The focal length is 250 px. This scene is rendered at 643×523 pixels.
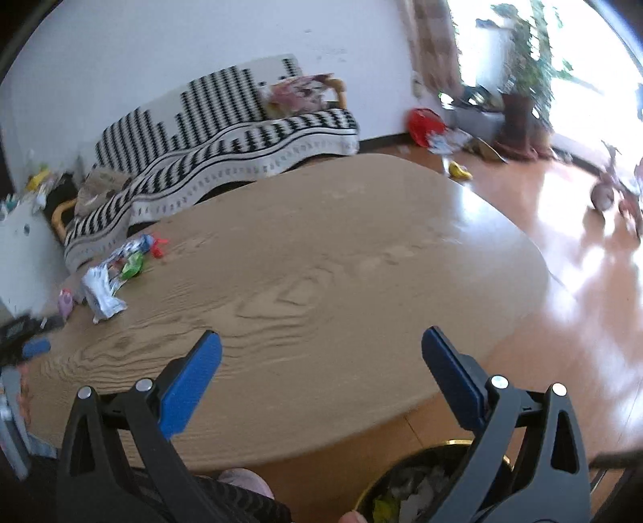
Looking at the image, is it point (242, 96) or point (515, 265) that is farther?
point (242, 96)

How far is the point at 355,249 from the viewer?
296mm

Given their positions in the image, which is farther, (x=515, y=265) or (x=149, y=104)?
(x=149, y=104)

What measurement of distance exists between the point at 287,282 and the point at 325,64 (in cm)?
186.0

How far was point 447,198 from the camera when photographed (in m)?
0.348

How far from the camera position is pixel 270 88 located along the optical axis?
1.191 metres

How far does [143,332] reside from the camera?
25.2 cm

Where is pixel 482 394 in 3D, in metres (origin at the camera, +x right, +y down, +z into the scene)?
(0.051, 0.042, 0.058)

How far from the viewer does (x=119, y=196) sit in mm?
850

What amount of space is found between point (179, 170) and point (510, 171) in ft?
6.901

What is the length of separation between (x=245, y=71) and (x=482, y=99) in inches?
87.21

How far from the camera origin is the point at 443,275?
23.9 cm

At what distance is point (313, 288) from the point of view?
0.857ft

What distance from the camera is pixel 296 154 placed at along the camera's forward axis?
3.258 feet

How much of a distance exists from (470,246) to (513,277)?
0.226ft

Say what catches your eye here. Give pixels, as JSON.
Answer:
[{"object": "dark bin", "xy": [409, 482]}, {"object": "white bag", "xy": [101, 293]}, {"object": "potted plant", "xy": [518, 93]}]

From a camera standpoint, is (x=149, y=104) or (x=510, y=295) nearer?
(x=510, y=295)

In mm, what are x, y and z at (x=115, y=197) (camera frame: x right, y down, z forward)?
(-1014, -323, 855)
